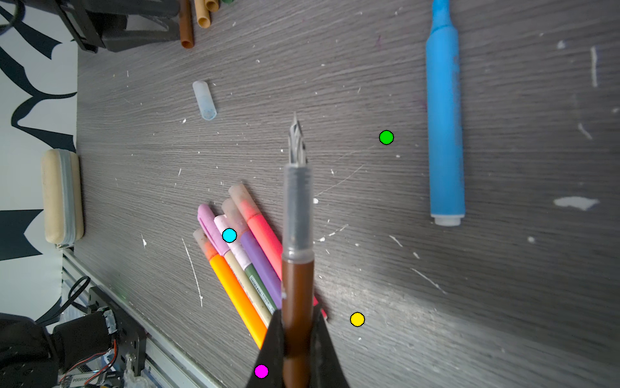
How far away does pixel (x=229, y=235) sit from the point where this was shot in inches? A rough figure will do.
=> 8
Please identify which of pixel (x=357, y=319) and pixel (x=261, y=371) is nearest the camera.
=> pixel (x=261, y=371)
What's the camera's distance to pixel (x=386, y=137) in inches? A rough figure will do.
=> 6
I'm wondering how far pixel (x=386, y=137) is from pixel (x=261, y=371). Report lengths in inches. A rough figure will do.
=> 5
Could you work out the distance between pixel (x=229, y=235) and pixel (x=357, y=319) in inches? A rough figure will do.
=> 5
